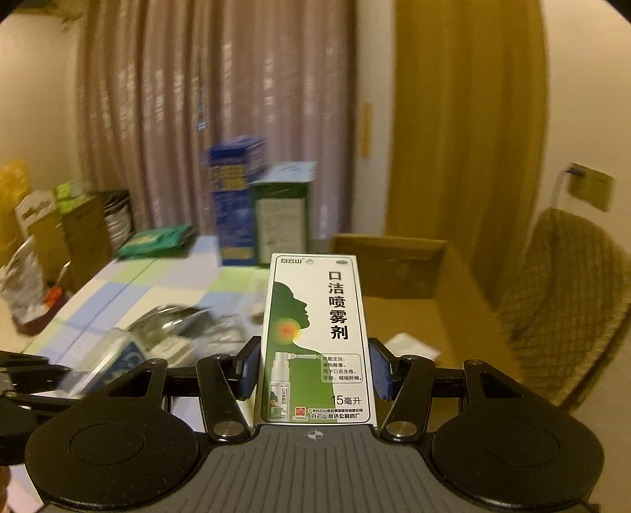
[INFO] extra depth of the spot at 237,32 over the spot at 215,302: 573 mm
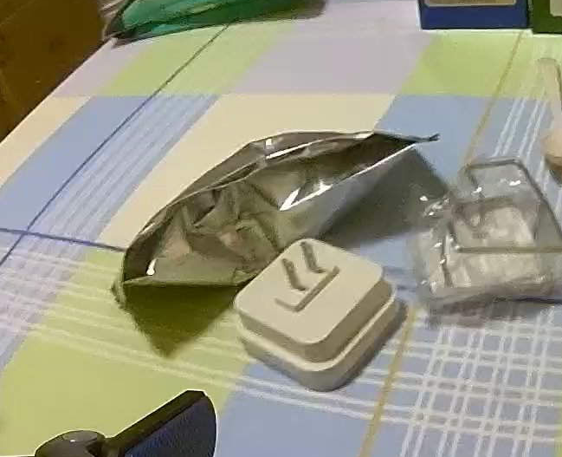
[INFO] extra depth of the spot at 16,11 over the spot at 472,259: 865 mm
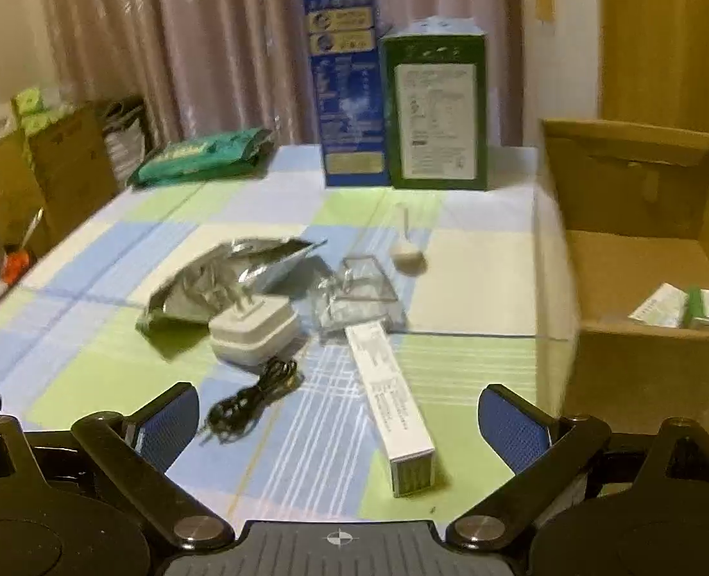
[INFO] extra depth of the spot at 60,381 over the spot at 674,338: 196 mm
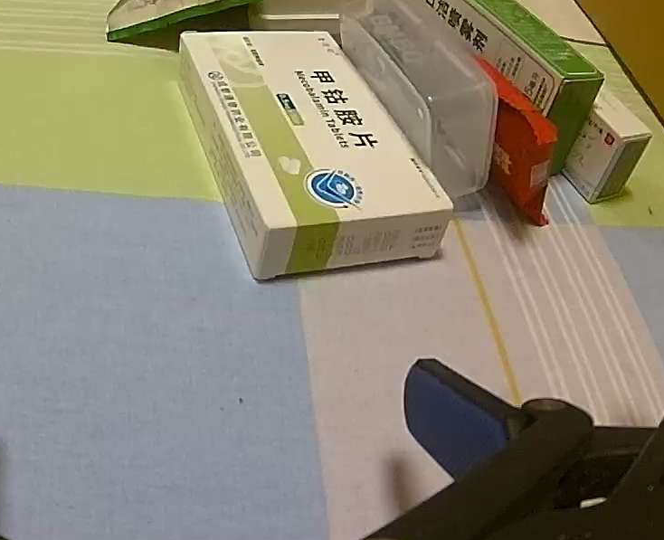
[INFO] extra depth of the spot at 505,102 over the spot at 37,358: 77 mm
